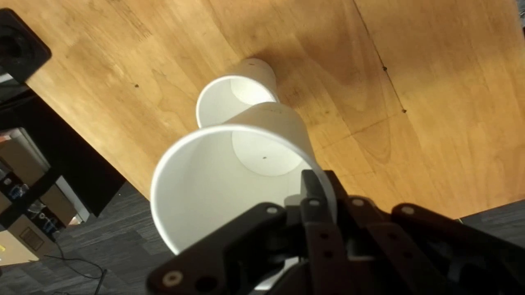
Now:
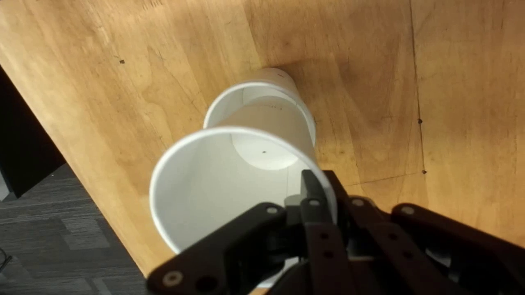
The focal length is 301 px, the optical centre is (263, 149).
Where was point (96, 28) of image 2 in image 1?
[112, 66]
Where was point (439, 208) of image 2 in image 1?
[429, 139]
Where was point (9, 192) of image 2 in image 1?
[89, 214]
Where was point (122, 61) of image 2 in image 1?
[136, 85]
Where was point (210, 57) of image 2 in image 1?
[199, 64]
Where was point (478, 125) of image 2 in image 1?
[438, 58]
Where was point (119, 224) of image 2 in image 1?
hidden
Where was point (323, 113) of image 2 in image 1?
[301, 83]
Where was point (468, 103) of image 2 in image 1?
[421, 41]
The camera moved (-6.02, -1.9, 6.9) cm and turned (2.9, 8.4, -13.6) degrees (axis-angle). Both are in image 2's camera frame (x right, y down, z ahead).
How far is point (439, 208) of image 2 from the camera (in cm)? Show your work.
Match in image 1: (429, 139)
Lens distortion: small
Without the rotation = (429, 139) rotated by (-2.9, -8.4, 13.6) degrees = (372, 186)
Disparity in x = 372 - 439 = -67 px
Pixels from centre = 372 - 263 = 109 px
Depth = (focal length * move right - pixels from centre * move ahead) / disparity = (301 * (-6.02) - 109 * 6.9) / (-67) = (-1812.02 - 752.1) / (-67) = -2564.12 / (-67) = 38.3 cm
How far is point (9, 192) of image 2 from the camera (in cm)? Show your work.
Match in image 1: (89, 214)
Lens distortion: small
Without the rotation = (89, 214) rotated by (-2.9, -8.4, 13.6) degrees = (8, 184)
Disparity in y = 184 - 192 = -8 px, too small to triangulate
Depth by eye: about 97.1 cm
